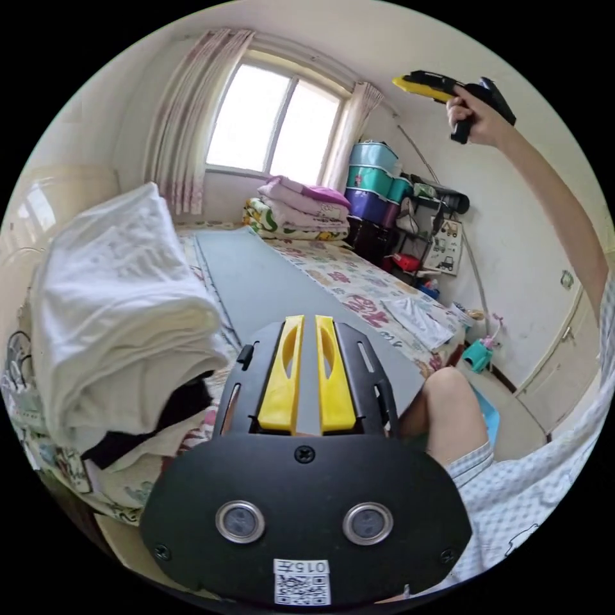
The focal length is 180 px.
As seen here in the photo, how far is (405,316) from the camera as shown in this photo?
94.9 cm

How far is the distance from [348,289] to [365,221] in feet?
4.913

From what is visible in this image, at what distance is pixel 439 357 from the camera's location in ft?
2.418

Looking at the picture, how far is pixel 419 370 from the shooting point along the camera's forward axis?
570mm

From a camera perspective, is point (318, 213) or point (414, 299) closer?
point (414, 299)

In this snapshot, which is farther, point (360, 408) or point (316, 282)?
point (316, 282)

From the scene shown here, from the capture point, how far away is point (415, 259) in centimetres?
220.8

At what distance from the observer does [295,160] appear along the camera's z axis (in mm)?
1992

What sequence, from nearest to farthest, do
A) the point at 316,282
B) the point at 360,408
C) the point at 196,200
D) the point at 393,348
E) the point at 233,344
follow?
the point at 360,408, the point at 233,344, the point at 393,348, the point at 316,282, the point at 196,200

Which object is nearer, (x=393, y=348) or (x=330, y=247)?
(x=393, y=348)

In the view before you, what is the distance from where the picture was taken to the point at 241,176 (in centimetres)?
165.4

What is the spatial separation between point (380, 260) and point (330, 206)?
123.6 centimetres

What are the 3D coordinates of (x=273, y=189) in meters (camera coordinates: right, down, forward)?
(-0.309, -1.071, 1.328)

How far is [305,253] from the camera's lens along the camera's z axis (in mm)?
1427

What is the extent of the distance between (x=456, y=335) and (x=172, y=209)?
274.0 cm

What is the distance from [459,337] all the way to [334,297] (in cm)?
94.3

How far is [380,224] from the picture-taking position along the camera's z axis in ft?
7.249

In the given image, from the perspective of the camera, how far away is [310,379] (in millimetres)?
443

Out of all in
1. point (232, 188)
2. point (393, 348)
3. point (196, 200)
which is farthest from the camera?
point (232, 188)

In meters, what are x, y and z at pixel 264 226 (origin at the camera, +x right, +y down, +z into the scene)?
(-0.389, -0.766, 1.461)

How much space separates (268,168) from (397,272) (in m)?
2.249

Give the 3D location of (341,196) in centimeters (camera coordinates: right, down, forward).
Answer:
(35.8, -126.3, 169.4)

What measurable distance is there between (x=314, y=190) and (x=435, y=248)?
68.11 inches
